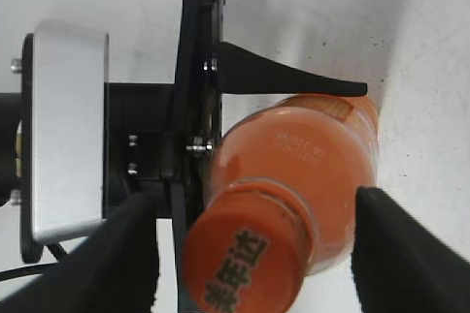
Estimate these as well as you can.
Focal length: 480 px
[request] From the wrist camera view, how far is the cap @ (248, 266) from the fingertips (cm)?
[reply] ~1.9 cm
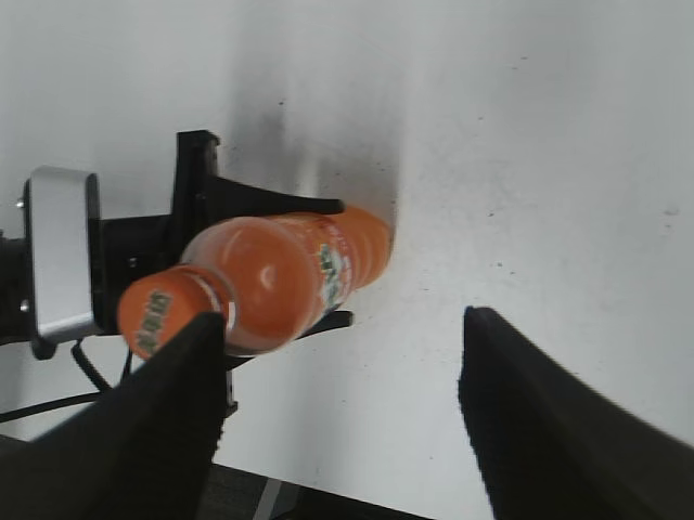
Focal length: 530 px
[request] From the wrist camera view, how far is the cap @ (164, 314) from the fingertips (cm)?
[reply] ~7.0 cm
